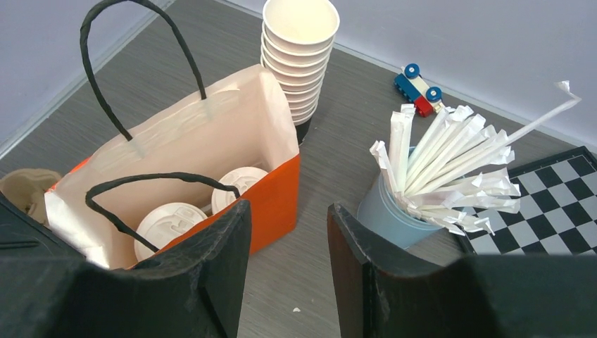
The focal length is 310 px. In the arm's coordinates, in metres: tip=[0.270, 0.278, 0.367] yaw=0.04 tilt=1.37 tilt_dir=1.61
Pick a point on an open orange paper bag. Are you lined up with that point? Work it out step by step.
Open orange paper bag: at (278, 193)
Where the gripper would land, going straight down: (291, 294)
Gap right in the image ≈ -0.012 m
Gap up in the image ≈ 0.075 m
Image right, in the arm's axes = (cos(yaw), sin(yaw)) = (cos(0.04), sin(0.04)) = (0.999, 0.040)
Image up, in the arm's axes = (-sin(yaw), cos(yaw)) = (-0.040, 0.999)
Move = gap right × image right + gap up × image up = -0.012 × (0.999, 0.040) + 0.075 × (-0.040, 0.999) = (-0.015, 0.074) m
New position = tip + move = (0.270, 0.278) + (-0.015, 0.074) = (0.255, 0.352) m
Length of the move = √((-0.015)² + 0.074²) = 0.076 m
Lined up (within 0.02 m)? 0.076 ≥ 0.02, so no
